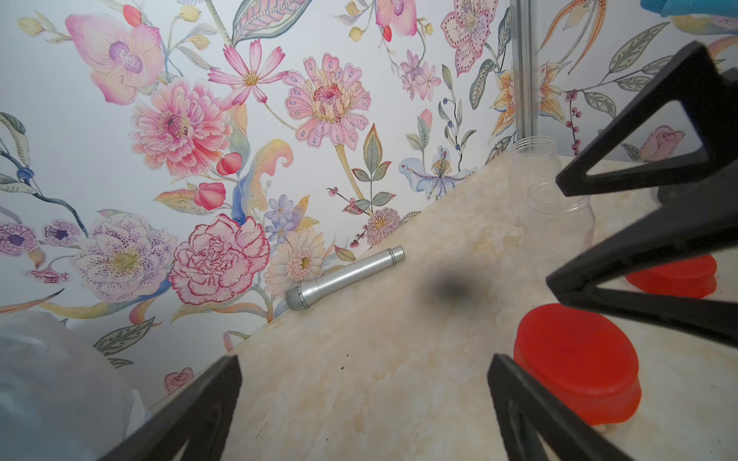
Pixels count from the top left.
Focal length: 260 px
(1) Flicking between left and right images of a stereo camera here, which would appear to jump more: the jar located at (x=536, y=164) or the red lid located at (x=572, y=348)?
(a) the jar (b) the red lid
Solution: b
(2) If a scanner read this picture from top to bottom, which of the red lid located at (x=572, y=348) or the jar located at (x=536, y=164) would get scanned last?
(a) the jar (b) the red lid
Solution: b
